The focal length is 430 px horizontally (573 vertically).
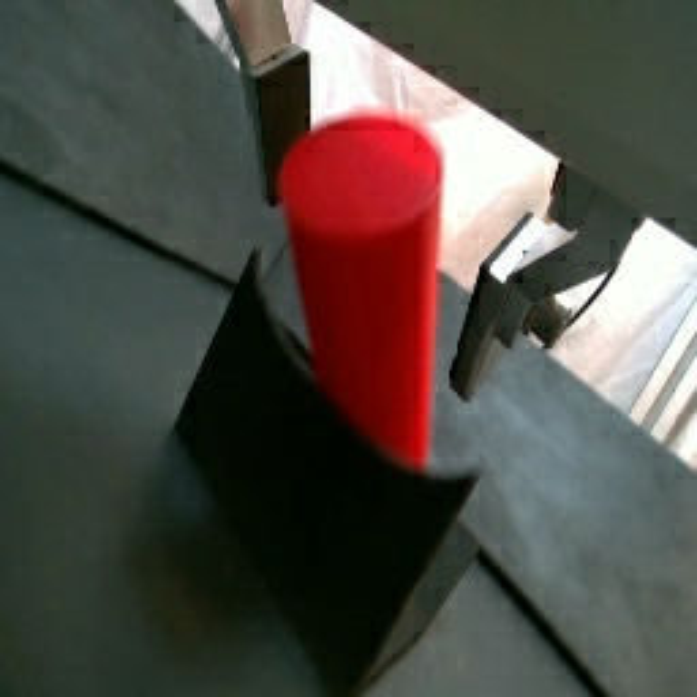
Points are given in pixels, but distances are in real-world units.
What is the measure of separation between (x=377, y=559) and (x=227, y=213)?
0.38 metres

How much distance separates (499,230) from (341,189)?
21.01 inches

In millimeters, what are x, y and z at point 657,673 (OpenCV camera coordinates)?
(218, 166, 291)

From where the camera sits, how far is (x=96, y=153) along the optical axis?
13.49 inches

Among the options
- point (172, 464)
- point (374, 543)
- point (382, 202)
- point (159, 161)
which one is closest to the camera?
point (382, 202)

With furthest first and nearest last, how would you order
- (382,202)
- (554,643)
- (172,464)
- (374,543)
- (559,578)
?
(559,578), (554,643), (172,464), (374,543), (382,202)

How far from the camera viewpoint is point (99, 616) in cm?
11.2

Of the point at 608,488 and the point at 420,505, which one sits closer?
the point at 420,505

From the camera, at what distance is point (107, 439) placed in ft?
0.54

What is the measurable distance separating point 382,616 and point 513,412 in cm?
31.2

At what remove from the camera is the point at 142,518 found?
0.15 meters

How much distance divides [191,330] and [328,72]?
2.167 ft

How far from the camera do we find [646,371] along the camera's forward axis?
0.49 metres

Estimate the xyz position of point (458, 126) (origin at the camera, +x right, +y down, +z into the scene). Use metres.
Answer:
(0.191, -0.273, 0.685)

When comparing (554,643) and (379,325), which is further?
(554,643)

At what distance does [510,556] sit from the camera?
33.3 centimetres

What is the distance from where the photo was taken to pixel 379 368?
0.14 m

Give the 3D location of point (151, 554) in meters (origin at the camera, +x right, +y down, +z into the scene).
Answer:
(-0.062, 0.050, 0.138)

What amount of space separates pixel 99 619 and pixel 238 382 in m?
0.09

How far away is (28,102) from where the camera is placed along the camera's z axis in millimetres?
303

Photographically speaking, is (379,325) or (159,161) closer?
(379,325)

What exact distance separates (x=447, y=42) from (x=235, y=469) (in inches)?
5.73

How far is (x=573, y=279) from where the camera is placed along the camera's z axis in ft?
0.30
